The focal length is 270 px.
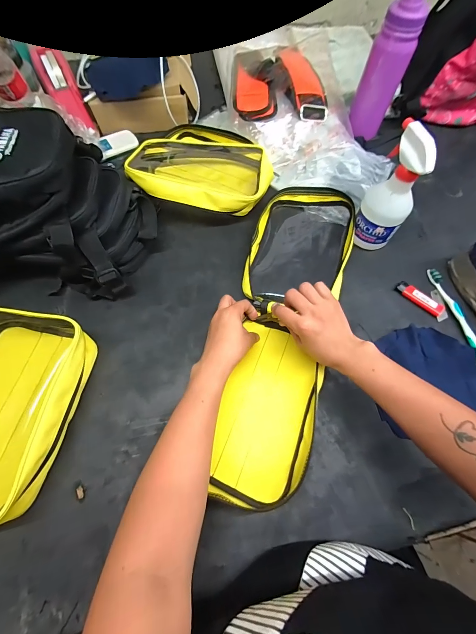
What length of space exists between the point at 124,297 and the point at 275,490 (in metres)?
0.379

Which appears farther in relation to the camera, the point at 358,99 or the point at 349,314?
the point at 358,99

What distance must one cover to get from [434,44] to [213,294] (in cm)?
69.2

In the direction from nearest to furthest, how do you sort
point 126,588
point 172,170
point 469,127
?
point 126,588 < point 172,170 < point 469,127

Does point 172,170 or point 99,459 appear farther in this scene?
point 172,170

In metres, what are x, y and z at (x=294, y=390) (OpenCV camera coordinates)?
(0.082, 0.106, 0.393)

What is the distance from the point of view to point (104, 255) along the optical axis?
41.2cm

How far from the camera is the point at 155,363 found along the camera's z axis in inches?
16.53

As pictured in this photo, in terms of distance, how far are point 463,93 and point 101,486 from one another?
1.011 metres

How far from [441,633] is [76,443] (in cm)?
40.7

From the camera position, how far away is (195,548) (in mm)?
247

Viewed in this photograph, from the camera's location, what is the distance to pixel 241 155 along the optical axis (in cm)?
56.3

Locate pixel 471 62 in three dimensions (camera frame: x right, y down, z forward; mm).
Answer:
(469, -512, 546)

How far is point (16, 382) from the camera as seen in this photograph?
40.1 cm

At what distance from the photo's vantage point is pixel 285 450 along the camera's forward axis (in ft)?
1.191

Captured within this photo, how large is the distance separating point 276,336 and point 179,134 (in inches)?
20.13

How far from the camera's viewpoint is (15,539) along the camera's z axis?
0.325 meters

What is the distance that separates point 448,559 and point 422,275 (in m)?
1.075

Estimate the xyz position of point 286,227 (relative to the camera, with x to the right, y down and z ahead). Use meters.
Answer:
(0.096, -0.177, 0.535)

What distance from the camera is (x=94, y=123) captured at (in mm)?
609

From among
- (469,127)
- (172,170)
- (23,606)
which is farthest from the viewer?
(469,127)

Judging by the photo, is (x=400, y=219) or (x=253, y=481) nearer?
(x=253, y=481)

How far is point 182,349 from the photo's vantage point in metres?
0.431
